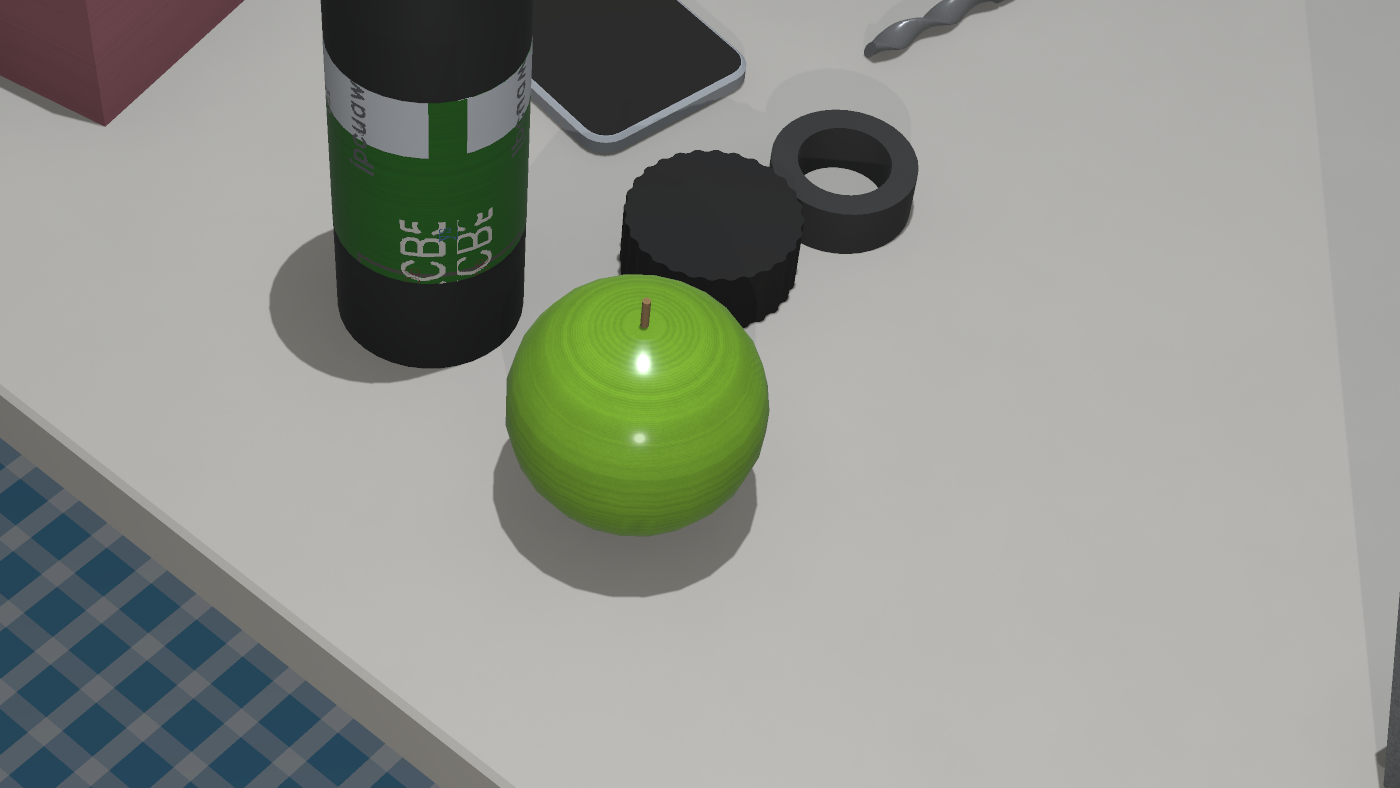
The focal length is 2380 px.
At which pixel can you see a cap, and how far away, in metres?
[715,230], 0.768 metres

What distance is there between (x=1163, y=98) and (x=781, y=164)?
0.516 feet

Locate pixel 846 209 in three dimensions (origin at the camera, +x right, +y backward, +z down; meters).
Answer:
(0.048, -0.787, -0.061)

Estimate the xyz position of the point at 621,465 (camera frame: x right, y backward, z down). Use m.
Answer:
(-0.022, -0.669, 0.020)

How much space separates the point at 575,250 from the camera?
0.791 meters

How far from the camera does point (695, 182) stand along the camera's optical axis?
0.781 meters

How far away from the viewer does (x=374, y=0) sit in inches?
25.37

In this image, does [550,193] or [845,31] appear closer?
[550,193]

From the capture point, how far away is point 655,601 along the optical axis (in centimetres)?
70.4

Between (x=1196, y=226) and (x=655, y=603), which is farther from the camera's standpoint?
(x=1196, y=226)

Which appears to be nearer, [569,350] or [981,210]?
[569,350]

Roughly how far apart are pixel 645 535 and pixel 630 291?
0.072 meters

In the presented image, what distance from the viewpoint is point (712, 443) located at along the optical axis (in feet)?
2.213

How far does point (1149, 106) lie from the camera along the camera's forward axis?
85.9 cm

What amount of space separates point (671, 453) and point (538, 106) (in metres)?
0.207

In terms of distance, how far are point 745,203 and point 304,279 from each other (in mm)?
145

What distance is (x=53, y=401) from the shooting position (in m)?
0.733

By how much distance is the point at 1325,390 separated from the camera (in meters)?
0.778
